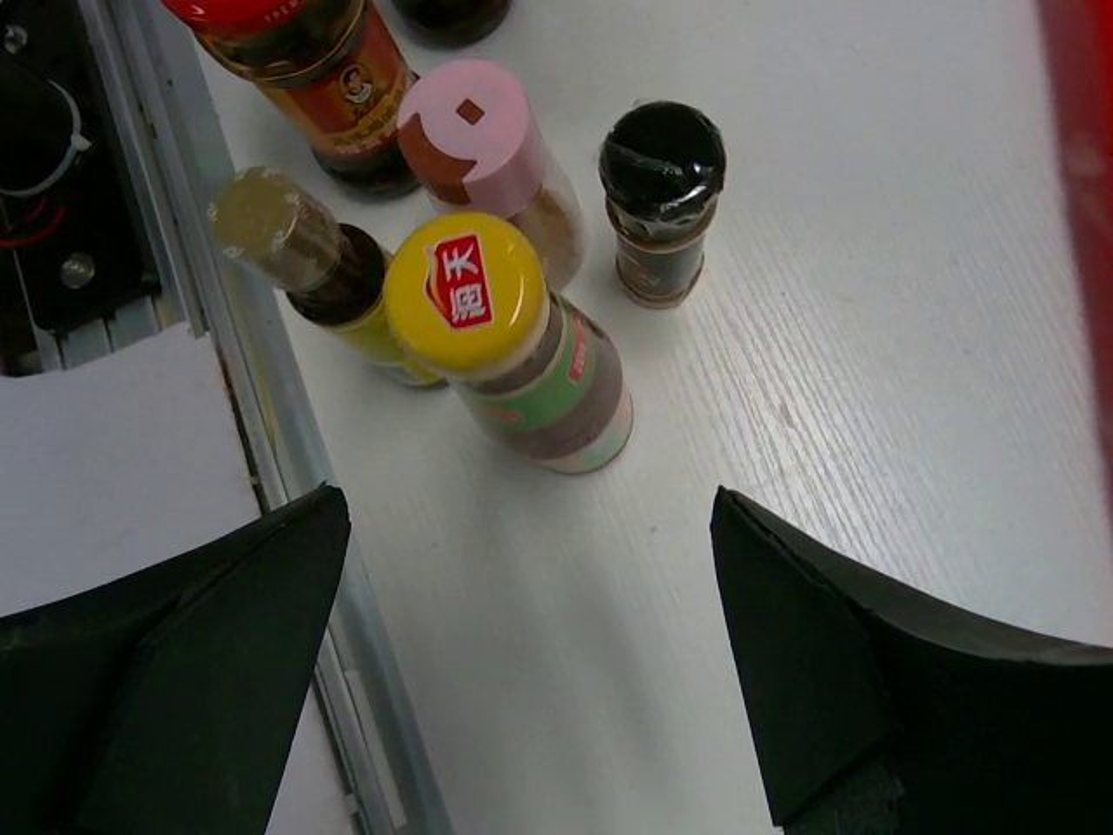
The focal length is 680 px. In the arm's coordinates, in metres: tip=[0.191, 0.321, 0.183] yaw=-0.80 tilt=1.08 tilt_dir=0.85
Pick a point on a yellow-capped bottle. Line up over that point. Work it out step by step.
Yellow-capped bottle: pixel (268, 225)
Going straight down, the gripper lands at: (594, 531)
Gap right in the image ≈ -0.076 m
Gap up in the image ≈ 0.077 m
Image right, in the arm's axes = (cos(yaw), sin(yaw)) = (cos(-0.80), sin(-0.80)) = (0.697, -0.717)
Image up, in the arm's axes = (-sin(yaw), cos(yaw)) = (0.717, 0.697)
Move = gap right · image right + gap up · image up = -0.076 · (0.697, -0.717) + 0.077 · (0.717, 0.697) = (0.002, 0.108) m
Goal = tip + move = (0.191, 0.321) + (0.002, 0.108) = (0.193, 0.429) m
Length of the move = √(0.002² + 0.108²) = 0.108 m
Lined up before the move (within 0.02 m)? 0.108 ≥ 0.02, so no
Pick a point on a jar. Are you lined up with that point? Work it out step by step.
Jar: pixel (534, 369)
Going straight down, the gripper lands at: (594, 531)
Gap right in the image ≈ 0.000 m
Gap up in the image ≈ 0.031 m
Image right, in the arm's axes = (cos(yaw), sin(yaw)) = (cos(-0.80), sin(-0.80)) = (0.697, -0.717)
Image up, in the arm's axes = (-sin(yaw), cos(yaw)) = (0.717, 0.697)
Move = gap right · image right + gap up · image up = 0.000 · (0.697, -0.717) + 0.031 · (0.717, 0.697) = (0.022, 0.022) m
Goal = tip + move = (0.191, 0.321) + (0.022, 0.022) = (0.213, 0.343) m
Length of the move = √(0.022² + 0.022²) = 0.031 m
Lined up (within 0.02 m)? 0.031 ≥ 0.02, so no
